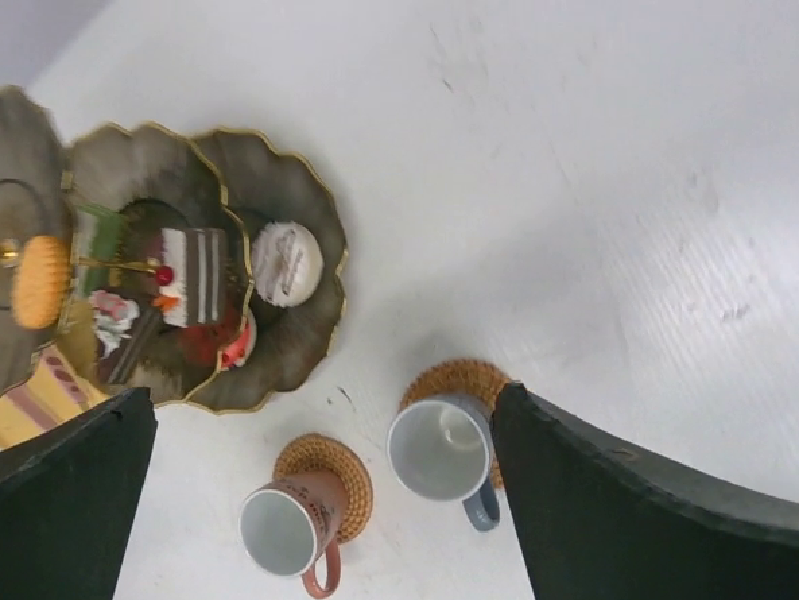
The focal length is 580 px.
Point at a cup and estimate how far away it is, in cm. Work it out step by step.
Location: (291, 513)
Endpoints: (240, 527), (335, 536)
Size in the image = √((335 − 240)² + (536 − 527)²) = 95 px
True size ≈ 7.6 cm
Distance from the camera = focal length × true size ÷ size in the image = 580 × 7.6 ÷ 95 = 46.4 cm
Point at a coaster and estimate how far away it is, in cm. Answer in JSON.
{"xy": [315, 452], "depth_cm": 52.2}
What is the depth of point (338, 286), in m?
0.469
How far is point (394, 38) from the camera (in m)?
0.474
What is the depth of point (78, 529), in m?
0.104
